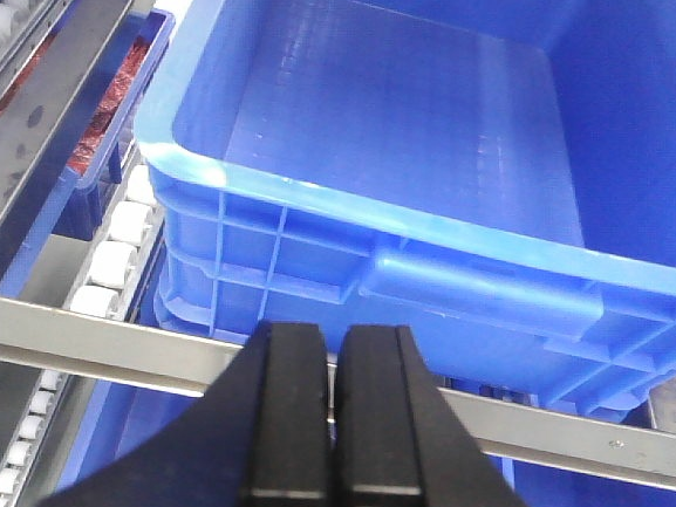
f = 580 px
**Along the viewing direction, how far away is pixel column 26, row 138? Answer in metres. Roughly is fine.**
0.38 metres

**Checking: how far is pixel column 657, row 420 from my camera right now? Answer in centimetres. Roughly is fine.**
38 centimetres

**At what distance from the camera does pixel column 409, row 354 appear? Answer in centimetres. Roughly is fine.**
11 centimetres

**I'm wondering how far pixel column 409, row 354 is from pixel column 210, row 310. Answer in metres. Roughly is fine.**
0.23 metres

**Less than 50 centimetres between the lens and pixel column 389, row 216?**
yes

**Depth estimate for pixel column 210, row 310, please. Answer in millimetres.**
329 millimetres

